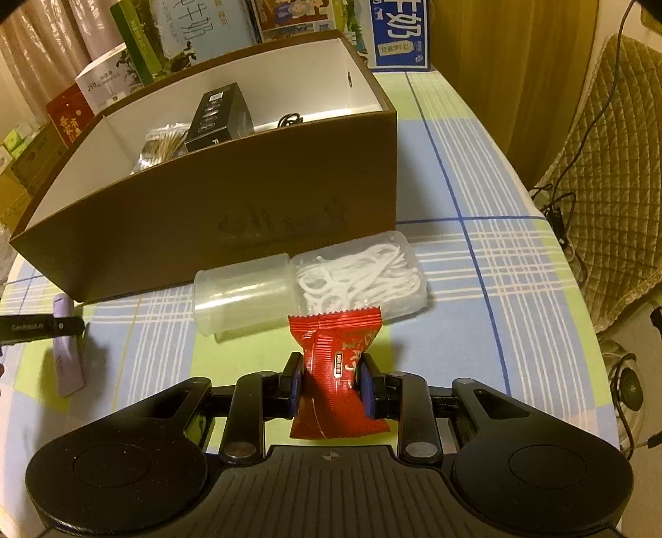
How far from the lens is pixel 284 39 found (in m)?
0.270

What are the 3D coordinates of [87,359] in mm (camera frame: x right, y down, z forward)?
(-234, 71, 225)

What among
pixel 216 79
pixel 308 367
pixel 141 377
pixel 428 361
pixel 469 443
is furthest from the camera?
pixel 216 79

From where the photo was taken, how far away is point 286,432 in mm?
160

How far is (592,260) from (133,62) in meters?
0.994

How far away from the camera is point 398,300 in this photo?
191mm

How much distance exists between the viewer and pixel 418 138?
0.312 metres

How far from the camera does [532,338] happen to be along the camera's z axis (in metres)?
0.183

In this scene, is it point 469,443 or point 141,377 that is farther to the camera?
point 141,377

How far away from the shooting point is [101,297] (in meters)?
0.255

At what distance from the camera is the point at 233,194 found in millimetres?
175

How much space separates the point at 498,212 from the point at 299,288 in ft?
0.618

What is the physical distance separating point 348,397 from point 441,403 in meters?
0.046

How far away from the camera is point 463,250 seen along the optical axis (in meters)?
0.230

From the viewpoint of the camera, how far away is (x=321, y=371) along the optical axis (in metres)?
0.126

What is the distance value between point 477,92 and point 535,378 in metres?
0.640

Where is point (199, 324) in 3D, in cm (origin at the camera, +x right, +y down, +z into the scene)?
(-9.1, 2.7, 20.1)

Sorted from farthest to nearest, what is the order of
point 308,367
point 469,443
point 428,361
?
point 428,361 → point 308,367 → point 469,443

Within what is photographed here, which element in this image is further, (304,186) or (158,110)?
(158,110)

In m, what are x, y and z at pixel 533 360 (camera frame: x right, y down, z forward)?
(0.139, 0.051, 0.175)

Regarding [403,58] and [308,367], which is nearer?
[308,367]

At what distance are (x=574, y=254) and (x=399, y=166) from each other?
561 mm

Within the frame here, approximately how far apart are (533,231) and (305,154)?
20.8cm
